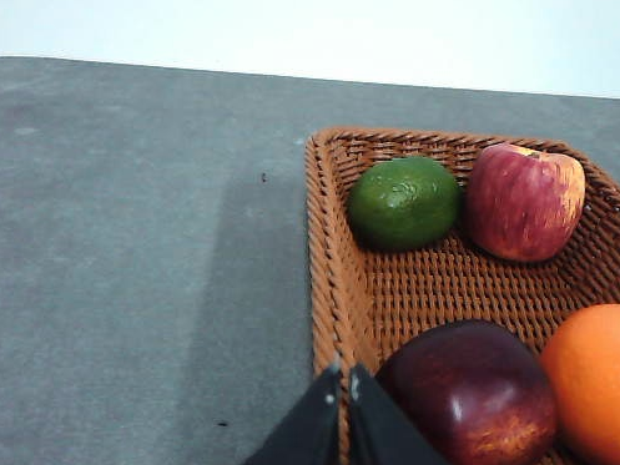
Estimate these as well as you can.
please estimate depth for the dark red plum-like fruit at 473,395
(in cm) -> 19.0
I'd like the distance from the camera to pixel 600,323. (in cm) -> 22.6
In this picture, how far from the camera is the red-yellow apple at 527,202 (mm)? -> 324
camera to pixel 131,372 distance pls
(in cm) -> 28.2
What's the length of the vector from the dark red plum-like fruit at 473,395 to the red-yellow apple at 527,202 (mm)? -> 168
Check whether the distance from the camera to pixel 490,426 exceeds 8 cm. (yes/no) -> yes
